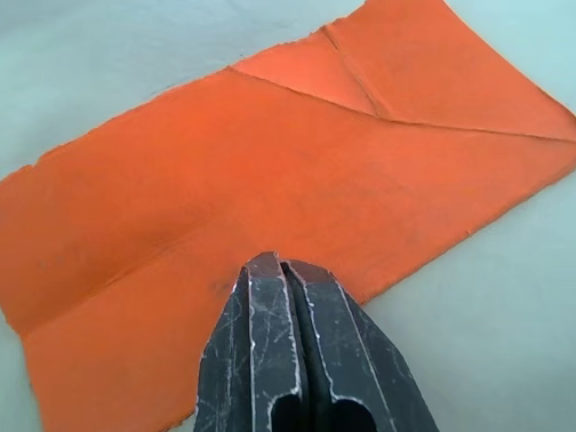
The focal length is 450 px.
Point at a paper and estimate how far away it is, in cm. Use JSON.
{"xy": [352, 150], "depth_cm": 12.1}
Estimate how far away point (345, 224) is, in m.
0.110
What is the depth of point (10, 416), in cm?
9.8
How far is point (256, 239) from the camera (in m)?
0.111
